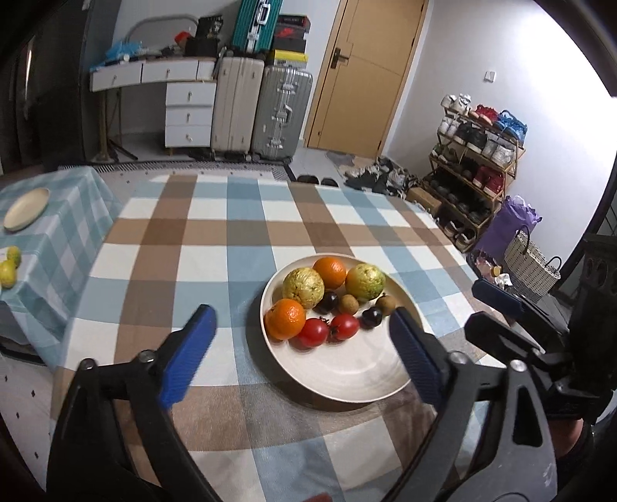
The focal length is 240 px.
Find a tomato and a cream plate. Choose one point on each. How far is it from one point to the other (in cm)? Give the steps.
Tomato: at (343, 326), depth ≈ 26.7 cm
Cream plate: at (363, 368), depth ≈ 25.3 cm
Difference in the image plane ≈ 5.9 cm
Depth difference = 26.7 - 25.3 = 1.4 cm
Distance = √(difference in the image plane² + depth difference²) = √(5.9² + 1.4²) = 6.1 cm
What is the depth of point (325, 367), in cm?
24.7
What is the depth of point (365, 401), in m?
0.192
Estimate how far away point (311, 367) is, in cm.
24.2
